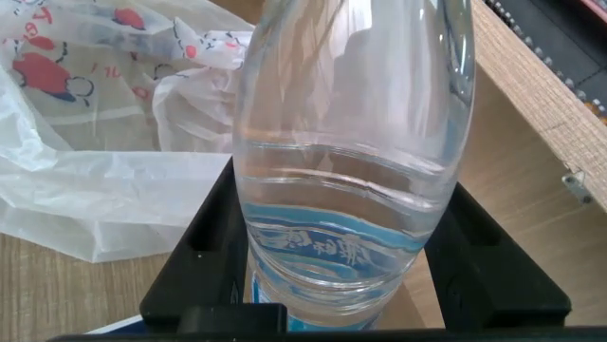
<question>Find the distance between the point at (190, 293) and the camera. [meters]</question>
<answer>0.071 m</answer>
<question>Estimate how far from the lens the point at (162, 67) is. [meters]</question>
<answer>0.329 m</answer>
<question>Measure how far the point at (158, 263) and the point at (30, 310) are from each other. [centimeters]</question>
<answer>7.7 cm</answer>
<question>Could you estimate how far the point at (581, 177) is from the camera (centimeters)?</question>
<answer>17.5 cm</answer>
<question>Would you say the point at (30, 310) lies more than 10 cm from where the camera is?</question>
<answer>yes</answer>
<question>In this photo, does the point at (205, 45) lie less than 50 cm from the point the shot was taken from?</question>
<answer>yes</answer>
